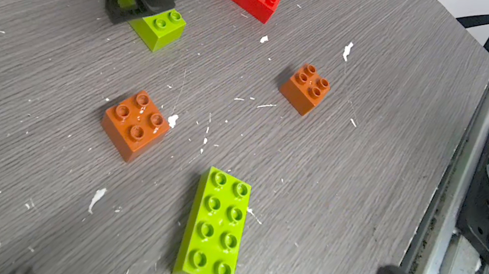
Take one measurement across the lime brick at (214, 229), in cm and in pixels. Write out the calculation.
Physical size ≈ 3.4 cm
Endpoints: (187, 222), (241, 237)
Apparent size = sqrt((241 - 187)^2 + (237 - 222)^2) = 56 px
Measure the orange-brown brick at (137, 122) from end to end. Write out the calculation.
Physical size ≈ 3.6 cm
Endpoints: (111, 140), (157, 109)
Apparent size = sqrt((157 - 111)^2 + (140 - 109)^2) = 55 px
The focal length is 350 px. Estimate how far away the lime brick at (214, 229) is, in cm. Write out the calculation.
Distance from the camera = focal length * physical size / apparent size = 350 * 3.4 / 56 = 21.2 cm
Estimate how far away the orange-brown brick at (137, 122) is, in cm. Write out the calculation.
Distance from the camera = focal length * physical size / apparent size = 350 * 3.6 / 55 = 22.9 cm
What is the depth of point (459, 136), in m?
0.403
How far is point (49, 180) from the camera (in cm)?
20.8
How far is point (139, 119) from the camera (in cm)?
23.1
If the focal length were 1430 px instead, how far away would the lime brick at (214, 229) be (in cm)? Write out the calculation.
Distance from the camera = focal length * physical size / apparent size = 1430 * 3.4 / 56 = 86.8 cm
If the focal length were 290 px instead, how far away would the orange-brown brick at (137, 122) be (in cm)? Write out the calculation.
Distance from the camera = focal length * physical size / apparent size = 290 * 3.6 / 55 = 19.0 cm
